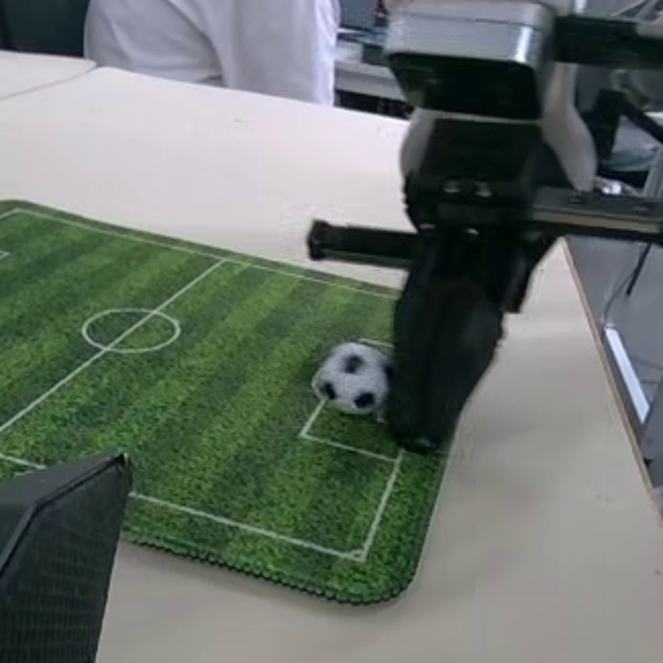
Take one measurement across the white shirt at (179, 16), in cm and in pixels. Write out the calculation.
True span ~ 30.4 cm
Edges: (87, 12), (337, 25)
Apparent span = sqrt((337 - 87)**2 + (25 - 12)**2) = 250 px
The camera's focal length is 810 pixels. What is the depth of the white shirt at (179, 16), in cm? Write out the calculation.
Distance from the camera = focal length * true span / apparent span = 810 * 30.4 / 250 = 98.5 cm
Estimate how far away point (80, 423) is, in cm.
24.6
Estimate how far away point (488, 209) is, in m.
0.25
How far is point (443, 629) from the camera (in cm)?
20.2
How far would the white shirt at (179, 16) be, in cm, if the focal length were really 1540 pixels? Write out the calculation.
Distance from the camera = focal length * true span / apparent span = 1540 * 30.4 / 250 = 187.3 cm
